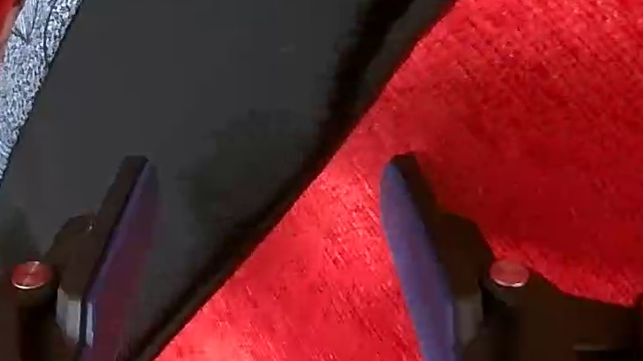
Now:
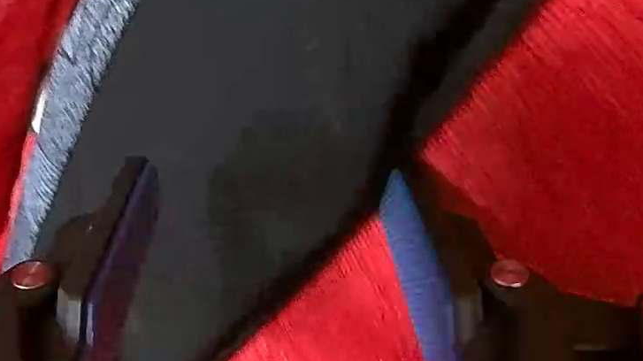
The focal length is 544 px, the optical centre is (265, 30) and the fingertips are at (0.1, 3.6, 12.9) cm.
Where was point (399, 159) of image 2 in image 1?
[346, 122]
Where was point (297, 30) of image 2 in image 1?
[249, 5]
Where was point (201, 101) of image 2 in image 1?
[156, 74]
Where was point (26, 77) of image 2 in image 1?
out of view
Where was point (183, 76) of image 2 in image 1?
[138, 51]
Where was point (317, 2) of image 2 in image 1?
out of view
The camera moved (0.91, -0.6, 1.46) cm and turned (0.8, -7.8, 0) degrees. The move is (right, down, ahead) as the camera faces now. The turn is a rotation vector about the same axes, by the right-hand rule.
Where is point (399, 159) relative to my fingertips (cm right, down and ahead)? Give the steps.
Same point in image 1: (346, 122)
Lens distortion: too large to triangulate
Depth ≈ 12.7 cm
Right of the camera ≈ 3.3 cm
Down from the camera ≈ 3.1 cm
From the fingertips = (right, down, depth) − fingertips = (3.3, 3.1, 12.7) − (0.1, 3.6, 12.9) = (3.2, -0.5, -0.2) cm
Between the fingers? maybe
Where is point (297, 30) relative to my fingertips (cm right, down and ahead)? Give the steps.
Same point in image 1: (249, 5)
Lens distortion: small
Corrected for the turn = (249, 5) rotated by (-0.8, 7.8, 0) degrees = (323, 13)
Parallax in x = 323 − 297 = 26 px
Pixels from centre = 323 − 265 = 58 px
Depth = (focal length × move right − pixels from centre × move ahead) ÷ parallax = (544 × 0.91 − 58 × 1.46) ÷ 26 = (495.04 − 84.68) ÷ 26 = 410.36 ÷ 26 = 15.8 cm
Right of the camera = (x − centre x) × depth ÷ focal length = (297 − 265) × 15.8 ÷ 544 = 0.9 cm
Down from the camera = (y − centre y) × depth ÷ focal length = (30 − 30) × 15.8 ÷ 544 = 0.0 cm
From the fingertips = (right, down, depth) − fingertips = (0.9, 0.0, 15.8) − (0.1, 3.6, 12.9) = (0.8, -3.6, 2.9) cm
Between the fingers? no
